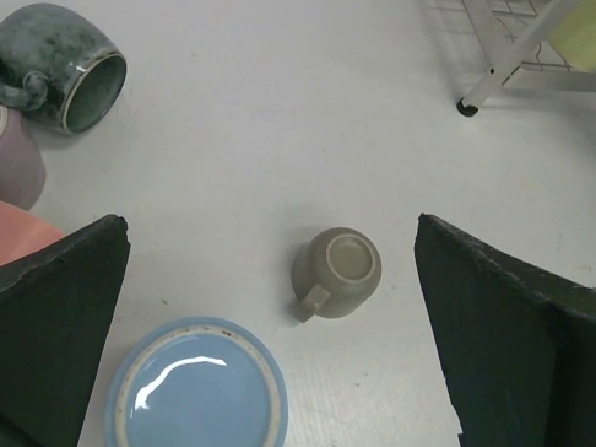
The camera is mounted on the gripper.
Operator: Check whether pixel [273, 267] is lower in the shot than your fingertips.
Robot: Yes
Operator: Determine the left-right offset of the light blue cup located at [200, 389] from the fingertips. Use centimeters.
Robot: left 4.1
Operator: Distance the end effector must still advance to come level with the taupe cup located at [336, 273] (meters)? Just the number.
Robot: 0.085
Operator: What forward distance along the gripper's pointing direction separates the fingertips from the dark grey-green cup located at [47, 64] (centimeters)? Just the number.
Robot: 19.7
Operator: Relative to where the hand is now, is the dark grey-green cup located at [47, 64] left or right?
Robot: left
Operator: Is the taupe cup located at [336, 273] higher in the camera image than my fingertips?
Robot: No
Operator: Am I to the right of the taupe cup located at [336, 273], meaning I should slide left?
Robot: No
